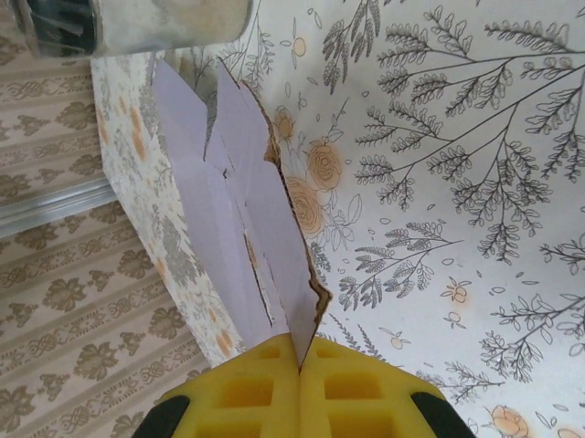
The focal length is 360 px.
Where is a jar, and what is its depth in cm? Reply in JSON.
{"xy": [59, 27], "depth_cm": 15.3}
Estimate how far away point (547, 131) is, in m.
0.117
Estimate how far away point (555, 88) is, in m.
0.111
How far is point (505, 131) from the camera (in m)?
0.126
